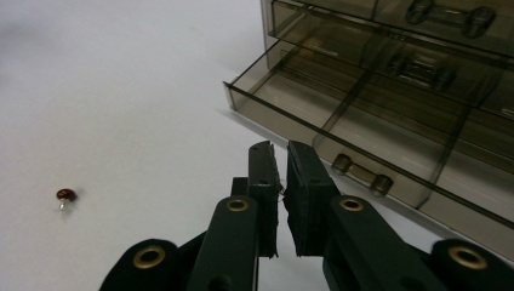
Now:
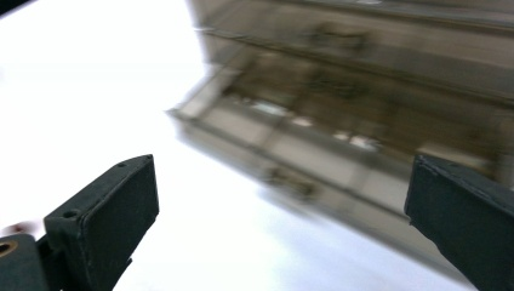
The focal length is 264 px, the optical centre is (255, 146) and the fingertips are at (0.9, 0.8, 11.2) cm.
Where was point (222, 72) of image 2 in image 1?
[274, 47]
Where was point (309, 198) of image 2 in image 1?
[381, 189]
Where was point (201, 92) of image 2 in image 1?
[253, 67]
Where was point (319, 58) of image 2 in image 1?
[411, 36]
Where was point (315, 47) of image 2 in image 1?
[409, 23]
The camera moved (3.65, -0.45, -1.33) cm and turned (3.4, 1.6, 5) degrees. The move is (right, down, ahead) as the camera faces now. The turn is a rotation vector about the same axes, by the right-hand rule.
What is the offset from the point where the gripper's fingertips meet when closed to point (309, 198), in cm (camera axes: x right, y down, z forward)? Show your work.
In image 1: (381, 189)
Lens distortion: small
With the camera's turn undone = (381, 189) rotated by (-3.4, -1.6, -5) degrees = (377, 194)
Parallax in x = 377 − 309 = 68 px
Pixels from centre = 377 − 255 = 122 px
Depth = (focal length × move right − pixels from centre × move ahead) / parallax = (264 × 3.65 − 122 × (-1.33)) / 68 = (963.6 − (-162.26)) / 68 = 1125.86 / 68 = 16.6 cm
Right of the camera = (x − centre x) × depth / focal length = (309 − 255) × 16.6 / 264 = 3.4 cm
Down from the camera = (y − centre y) × depth / focal length = (198 − 146) × 16.6 / 264 = 3.3 cm
Offset = (right, down, depth) − fingertips = (3.4, 3.3, 16.6) − (0.9, 0.8, 11.2) = (2.5, 2.5, 5.4) cm
Would closing now pinch that exact spot? no
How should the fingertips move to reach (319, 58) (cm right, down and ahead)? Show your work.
In image 1: (411, 36)
Lens distortion: small
With the camera's turn undone = (411, 36) rotated by (-3.4, -1.6, -5) degrees = (389, 43)
Parallax in x = 389 − 319 = 70 px
Pixels from centre = 389 − 255 = 134 px
Depth = (focal length × move right − pixels from centre × move ahead) / parallax = (264 × 3.65 − 134 × (-1.33)) / 70 = (963.6 − (-178.22)) / 70 = 1141.82 / 70 = 16.3 cm
Right of the camera = (x − centre x) × depth / focal length = (319 − 255) × 16.3 / 264 = 4.0 cm
Down from the camera = (y − centre y) × depth / focal length = (58 − 146) × 16.3 / 264 = -5.4 cm
Offset = (right, down, depth) − fingertips = (4.0, -5.4, 16.3) − (0.9, 0.8, 11.2) = (3.1, -6.2, 5.1) cm
Would closing now pinch that exact spot? no
